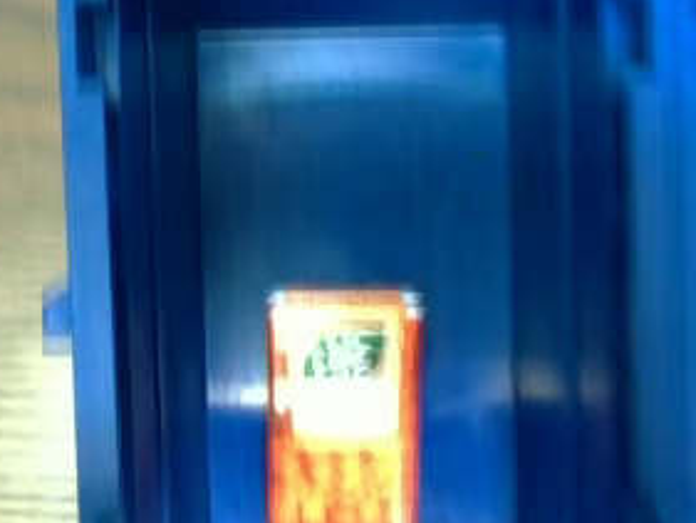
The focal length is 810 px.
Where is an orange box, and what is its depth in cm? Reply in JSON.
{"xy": [340, 425], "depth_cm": 16.6}
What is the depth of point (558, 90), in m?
0.164
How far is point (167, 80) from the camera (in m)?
0.173
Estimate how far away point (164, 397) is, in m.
0.166
